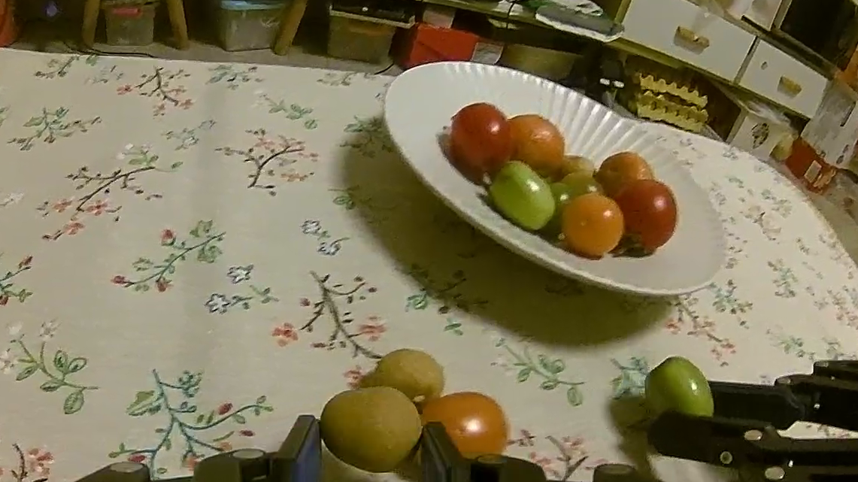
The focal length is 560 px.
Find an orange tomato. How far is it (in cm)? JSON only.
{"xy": [466, 422], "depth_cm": 18.0}
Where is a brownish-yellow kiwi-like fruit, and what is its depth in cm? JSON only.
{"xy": [370, 428], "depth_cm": 14.5}
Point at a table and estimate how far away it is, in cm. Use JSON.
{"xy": [86, 241], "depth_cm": 22.8}
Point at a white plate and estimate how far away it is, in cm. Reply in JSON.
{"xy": [680, 248], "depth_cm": 27.7}
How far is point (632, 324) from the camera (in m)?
0.263
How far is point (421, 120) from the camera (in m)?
0.292
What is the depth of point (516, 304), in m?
0.257
